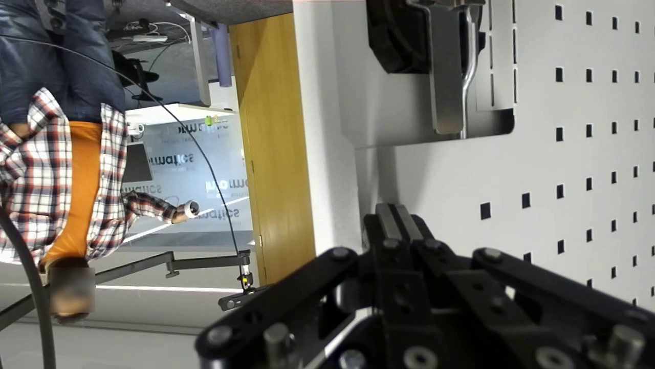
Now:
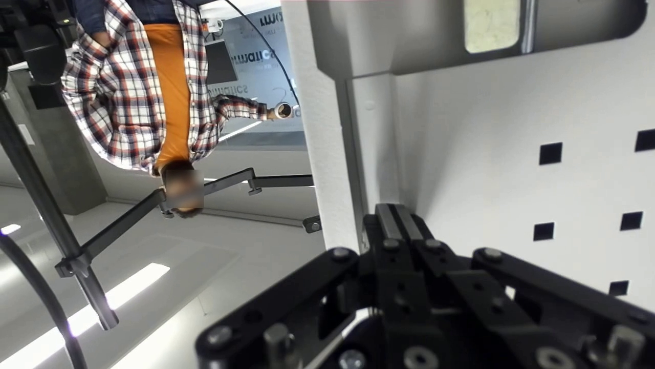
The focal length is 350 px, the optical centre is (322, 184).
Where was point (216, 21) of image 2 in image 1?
[137, 125]
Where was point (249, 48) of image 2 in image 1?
[167, 151]
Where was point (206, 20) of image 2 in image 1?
[128, 124]
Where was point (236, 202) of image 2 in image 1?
[129, 310]
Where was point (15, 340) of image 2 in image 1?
out of view
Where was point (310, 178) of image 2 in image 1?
[227, 259]
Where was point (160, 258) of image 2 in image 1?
out of view
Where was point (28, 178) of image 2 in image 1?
out of view
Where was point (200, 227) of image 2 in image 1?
[82, 342]
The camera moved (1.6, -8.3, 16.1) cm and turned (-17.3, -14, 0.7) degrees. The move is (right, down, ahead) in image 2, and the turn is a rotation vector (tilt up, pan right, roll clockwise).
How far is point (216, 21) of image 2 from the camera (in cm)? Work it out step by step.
In image 1: (137, 125)
Lens distortion: small
With the camera's turn undone = (137, 125) rotated by (17.3, 14, -0.7) degrees = (223, 20)
Shift in x = 223 − 216 = 7 px, too small to triangulate
Depth by eye ≈ 295.9 cm
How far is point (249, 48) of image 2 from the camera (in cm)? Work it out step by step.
In image 1: (167, 151)
Lens distortion: small
With the camera's turn undone = (167, 151) rotated by (17.3, 14, -0.7) degrees = (253, 46)
Shift in x = 253 − 249 = 4 px, too small to triangulate
Depth by eye ≈ 346.6 cm
